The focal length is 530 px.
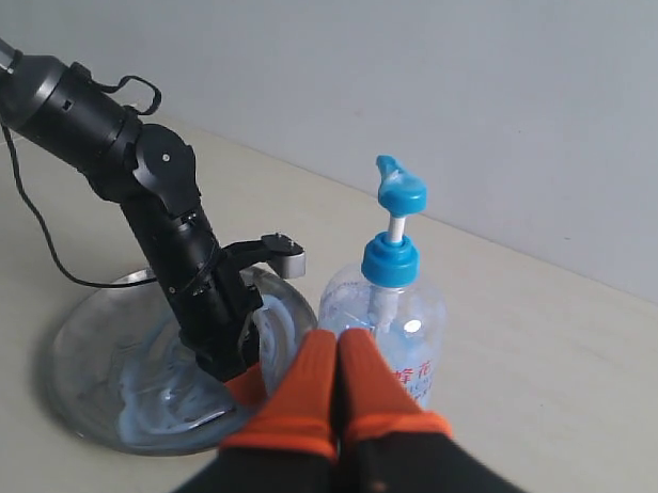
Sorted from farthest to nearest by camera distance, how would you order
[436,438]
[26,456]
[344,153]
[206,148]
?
1. [206,148]
2. [344,153]
3. [26,456]
4. [436,438]

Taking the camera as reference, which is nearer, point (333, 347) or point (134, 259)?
point (333, 347)

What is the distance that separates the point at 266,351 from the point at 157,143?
0.252 metres

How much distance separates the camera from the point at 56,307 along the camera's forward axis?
0.576 metres

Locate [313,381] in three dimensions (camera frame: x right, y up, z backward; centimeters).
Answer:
(-0.3, -2.4, -9.3)

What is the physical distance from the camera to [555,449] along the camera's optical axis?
476 mm

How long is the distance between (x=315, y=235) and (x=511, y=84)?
313mm

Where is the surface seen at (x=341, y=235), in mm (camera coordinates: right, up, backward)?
(17, 16, -731)

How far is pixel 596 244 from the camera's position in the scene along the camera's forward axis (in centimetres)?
66.4

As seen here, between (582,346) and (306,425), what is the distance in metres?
0.584

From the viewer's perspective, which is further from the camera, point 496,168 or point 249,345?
point 496,168

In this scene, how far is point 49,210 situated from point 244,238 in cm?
27.3

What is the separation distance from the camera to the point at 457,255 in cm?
71.2

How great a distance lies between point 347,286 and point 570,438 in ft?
0.927

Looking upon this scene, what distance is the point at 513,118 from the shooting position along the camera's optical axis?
0.647m

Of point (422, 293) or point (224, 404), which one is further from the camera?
point (224, 404)

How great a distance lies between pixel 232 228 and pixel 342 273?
0.381 meters

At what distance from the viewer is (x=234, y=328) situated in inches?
17.49

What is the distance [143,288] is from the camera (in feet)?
1.996

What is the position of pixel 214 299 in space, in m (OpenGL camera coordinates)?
(-0.094, -0.043, -0.432)

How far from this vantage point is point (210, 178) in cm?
84.0

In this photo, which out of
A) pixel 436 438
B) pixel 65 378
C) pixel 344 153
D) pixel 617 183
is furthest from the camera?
pixel 344 153

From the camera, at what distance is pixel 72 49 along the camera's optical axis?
1109 millimetres
